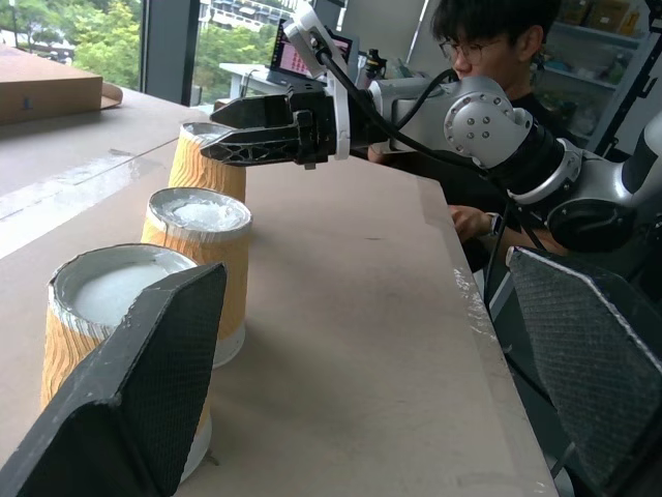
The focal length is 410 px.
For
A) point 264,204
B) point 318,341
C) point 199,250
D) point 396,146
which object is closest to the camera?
point 199,250

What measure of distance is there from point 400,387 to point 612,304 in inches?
8.12

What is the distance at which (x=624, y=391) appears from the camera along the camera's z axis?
0.062 meters

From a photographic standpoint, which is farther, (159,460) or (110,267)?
(110,267)

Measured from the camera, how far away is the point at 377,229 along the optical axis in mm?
459

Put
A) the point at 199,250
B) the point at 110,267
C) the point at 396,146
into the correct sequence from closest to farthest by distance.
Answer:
1. the point at 110,267
2. the point at 199,250
3. the point at 396,146

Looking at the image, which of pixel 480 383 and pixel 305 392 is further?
pixel 480 383

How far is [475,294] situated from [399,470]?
21.6 cm

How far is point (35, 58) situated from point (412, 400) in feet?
2.102

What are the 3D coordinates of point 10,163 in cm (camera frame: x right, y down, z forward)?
(-29.6, -8.1, 37.3)

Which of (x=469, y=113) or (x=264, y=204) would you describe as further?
(x=264, y=204)

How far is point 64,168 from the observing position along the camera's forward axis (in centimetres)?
39.0

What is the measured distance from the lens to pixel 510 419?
0.259 metres

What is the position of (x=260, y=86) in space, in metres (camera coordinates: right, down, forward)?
(-0.231, -0.539, 1.332)

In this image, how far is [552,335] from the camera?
8.2 centimetres

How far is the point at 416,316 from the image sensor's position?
1.089 feet

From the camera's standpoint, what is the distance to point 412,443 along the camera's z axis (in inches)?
8.79

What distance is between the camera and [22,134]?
0.431 m

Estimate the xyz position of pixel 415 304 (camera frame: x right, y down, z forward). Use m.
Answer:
(0.071, 0.046, 0.345)

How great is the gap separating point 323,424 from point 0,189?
32.3 centimetres

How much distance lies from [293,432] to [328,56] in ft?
0.801

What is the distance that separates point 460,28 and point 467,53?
52mm

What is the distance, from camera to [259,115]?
0.332m
